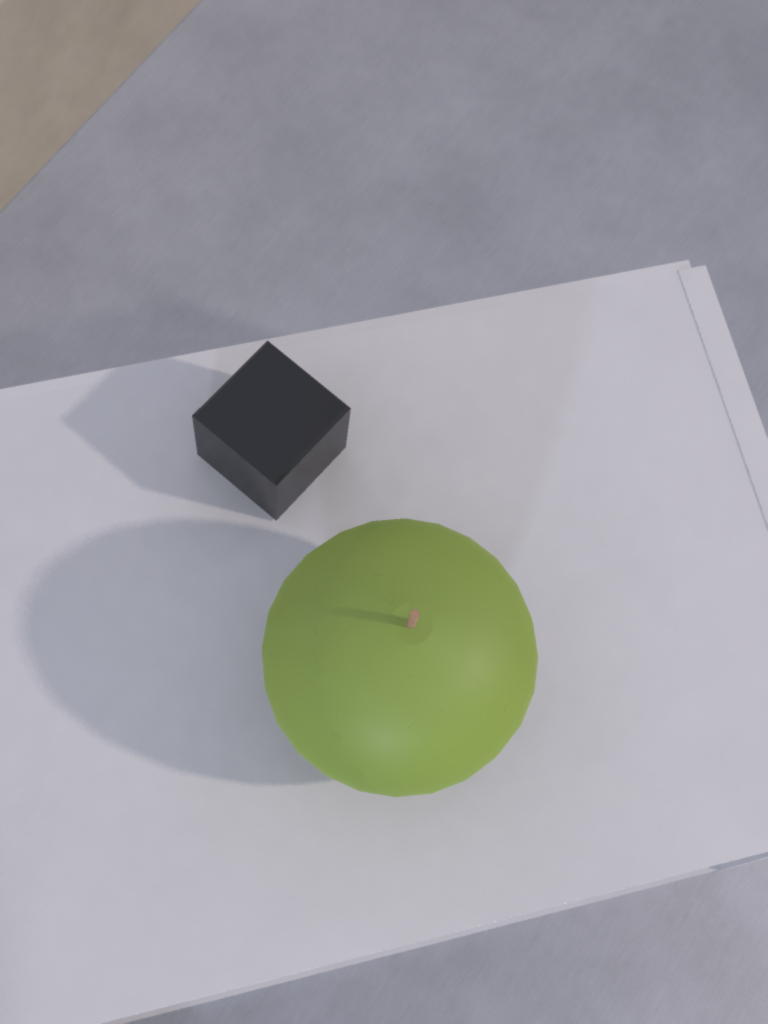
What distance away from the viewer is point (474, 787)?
42.7 cm

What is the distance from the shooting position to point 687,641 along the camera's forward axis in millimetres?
448

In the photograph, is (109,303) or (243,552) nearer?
(243,552)

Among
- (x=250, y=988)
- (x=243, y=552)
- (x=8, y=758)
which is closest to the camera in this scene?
(x=8, y=758)

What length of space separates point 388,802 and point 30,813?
10.7 centimetres

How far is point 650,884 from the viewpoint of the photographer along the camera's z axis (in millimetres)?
574

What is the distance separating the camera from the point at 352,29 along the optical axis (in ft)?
2.351

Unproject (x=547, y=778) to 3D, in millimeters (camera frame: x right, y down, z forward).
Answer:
(50, 82, 430)

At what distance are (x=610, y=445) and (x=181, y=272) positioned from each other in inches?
10.85

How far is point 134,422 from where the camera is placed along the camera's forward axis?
1.505 ft

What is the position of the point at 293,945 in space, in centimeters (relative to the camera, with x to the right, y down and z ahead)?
(-2.7, 12.7, 40.8)

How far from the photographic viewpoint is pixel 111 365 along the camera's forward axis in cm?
64.4

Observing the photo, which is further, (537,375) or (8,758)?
(537,375)

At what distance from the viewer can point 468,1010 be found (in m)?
0.562

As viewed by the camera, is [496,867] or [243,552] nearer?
[496,867]

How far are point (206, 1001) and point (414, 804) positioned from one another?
178 millimetres

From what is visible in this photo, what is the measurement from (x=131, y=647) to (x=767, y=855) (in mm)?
256

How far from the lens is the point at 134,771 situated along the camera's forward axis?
421mm

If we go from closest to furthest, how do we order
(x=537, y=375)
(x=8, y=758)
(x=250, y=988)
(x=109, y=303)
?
(x=8, y=758) < (x=537, y=375) < (x=250, y=988) < (x=109, y=303)

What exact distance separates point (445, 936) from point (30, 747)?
0.217 meters

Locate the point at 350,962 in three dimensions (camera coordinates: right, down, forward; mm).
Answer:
(-13, 180, 555)

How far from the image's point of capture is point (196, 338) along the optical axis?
2.140 feet

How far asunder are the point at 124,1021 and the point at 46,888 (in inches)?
6.30
